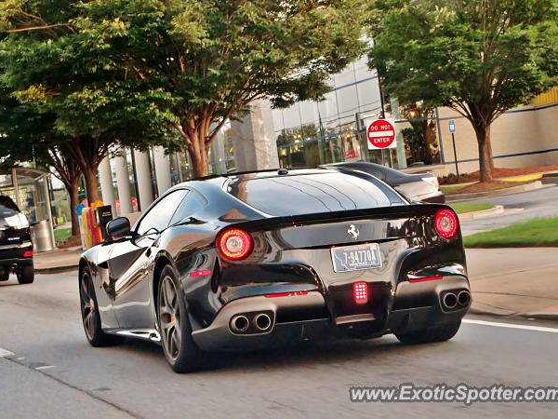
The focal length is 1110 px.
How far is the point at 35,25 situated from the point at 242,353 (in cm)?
2368

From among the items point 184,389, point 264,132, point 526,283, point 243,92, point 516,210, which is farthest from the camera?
point 264,132

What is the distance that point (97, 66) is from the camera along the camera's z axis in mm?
28289

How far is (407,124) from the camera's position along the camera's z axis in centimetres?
5092

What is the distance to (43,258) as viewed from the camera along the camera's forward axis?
33613mm

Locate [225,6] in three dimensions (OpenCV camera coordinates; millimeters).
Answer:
(-1368, -5199, 28279)

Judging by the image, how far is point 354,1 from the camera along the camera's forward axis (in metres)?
30.6

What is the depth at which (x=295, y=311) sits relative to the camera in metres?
7.18

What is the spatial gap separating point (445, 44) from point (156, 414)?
31.7 meters

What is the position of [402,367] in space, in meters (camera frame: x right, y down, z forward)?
(0.82, 1.05, 7.33)

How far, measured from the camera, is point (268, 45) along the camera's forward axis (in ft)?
94.2

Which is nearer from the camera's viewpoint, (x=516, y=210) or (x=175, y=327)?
(x=175, y=327)

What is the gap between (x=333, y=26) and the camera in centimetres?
2960

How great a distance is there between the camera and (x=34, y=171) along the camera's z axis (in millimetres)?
39673

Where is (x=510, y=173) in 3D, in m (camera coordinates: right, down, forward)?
(9.53, -1.48, 45.61)

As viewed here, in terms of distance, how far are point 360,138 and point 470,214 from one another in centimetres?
2673

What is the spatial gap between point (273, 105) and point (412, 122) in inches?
713

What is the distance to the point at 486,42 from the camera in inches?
1489

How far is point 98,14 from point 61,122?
367cm

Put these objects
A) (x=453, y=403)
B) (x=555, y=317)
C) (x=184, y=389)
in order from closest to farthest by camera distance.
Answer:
1. (x=453, y=403)
2. (x=184, y=389)
3. (x=555, y=317)

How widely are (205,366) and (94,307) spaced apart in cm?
256

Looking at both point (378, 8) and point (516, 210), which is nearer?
point (516, 210)
